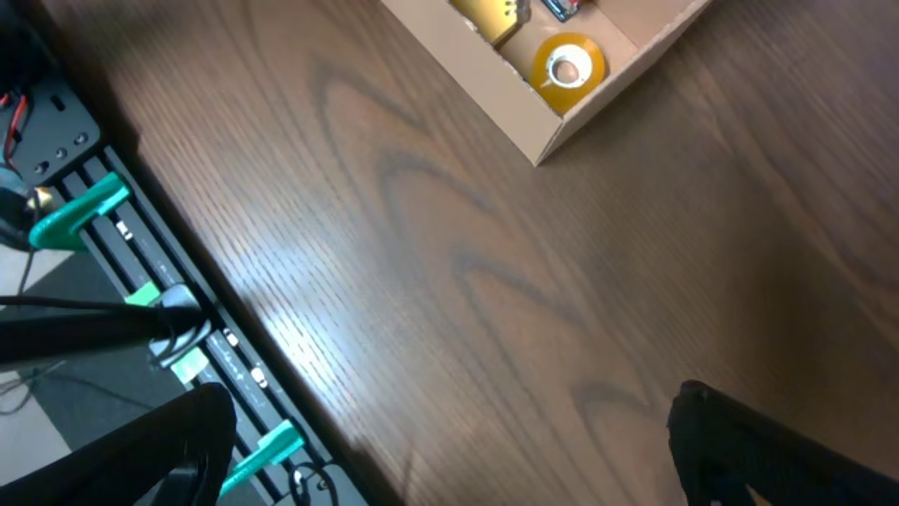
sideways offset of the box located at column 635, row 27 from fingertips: 0.153 meters to the right
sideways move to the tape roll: 0.096 meters to the right
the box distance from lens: 0.369 meters
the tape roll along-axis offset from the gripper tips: 0.318 meters
